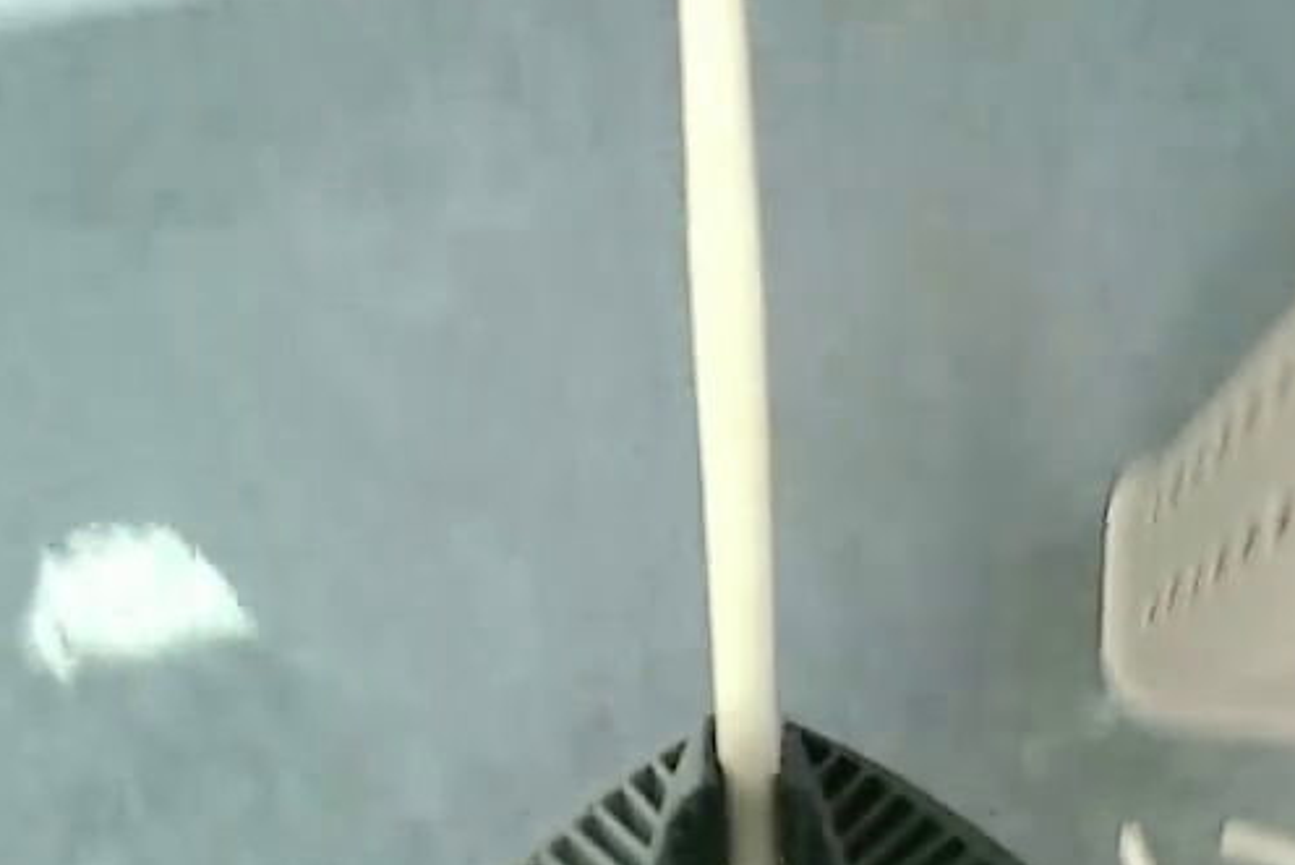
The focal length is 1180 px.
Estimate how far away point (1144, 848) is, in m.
0.318
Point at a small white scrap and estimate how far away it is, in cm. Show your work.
Pixel: (124, 591)
Endpoints: (113, 525), (145, 660)
Apparent size = √((145 - 113)² + (660 - 525)²) = 139 px
True size ≈ 4.0 cm
Distance from the camera = focal length × true size / apparent size = 1180 × 4.0 / 139 = 34.0 cm
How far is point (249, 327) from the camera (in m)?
0.344
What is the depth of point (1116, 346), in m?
0.351
